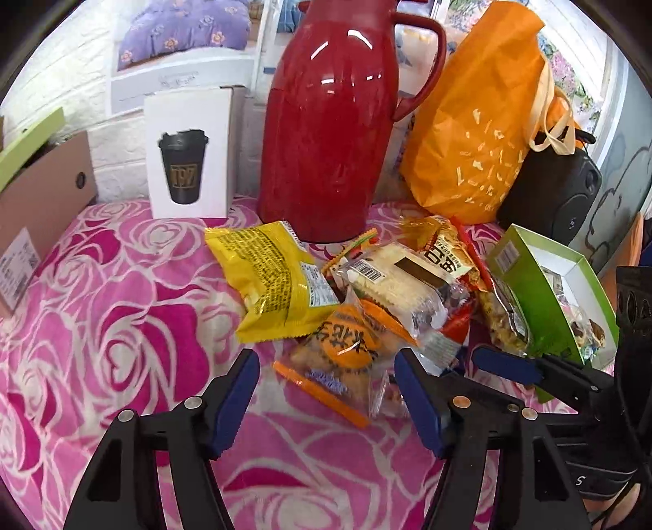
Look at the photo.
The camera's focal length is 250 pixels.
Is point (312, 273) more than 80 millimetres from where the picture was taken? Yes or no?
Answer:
yes
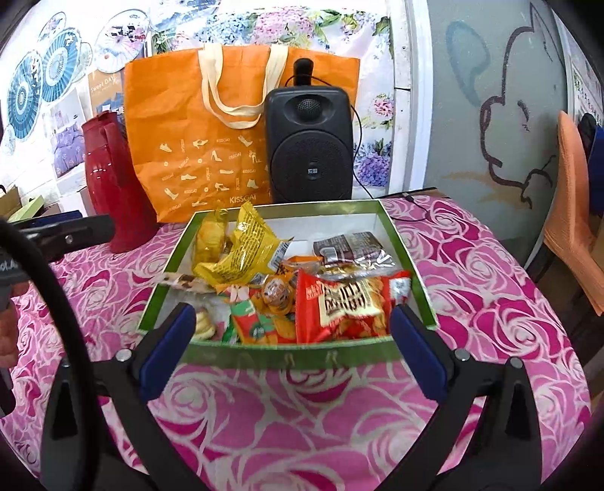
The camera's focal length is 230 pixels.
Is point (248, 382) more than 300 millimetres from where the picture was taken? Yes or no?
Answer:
no
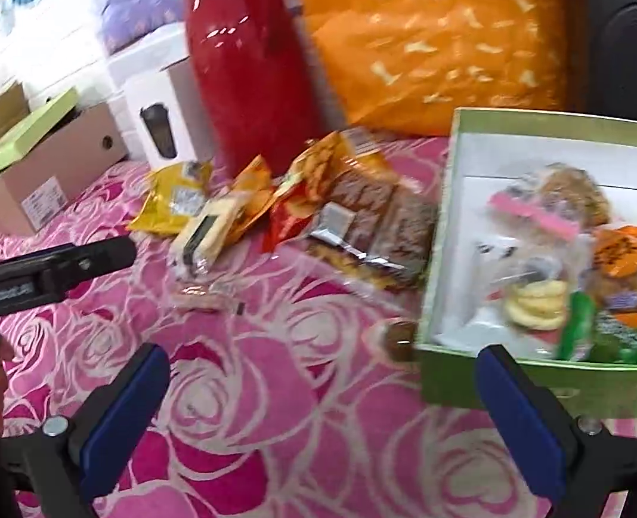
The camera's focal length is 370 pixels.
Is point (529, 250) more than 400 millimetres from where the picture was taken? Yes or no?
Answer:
no
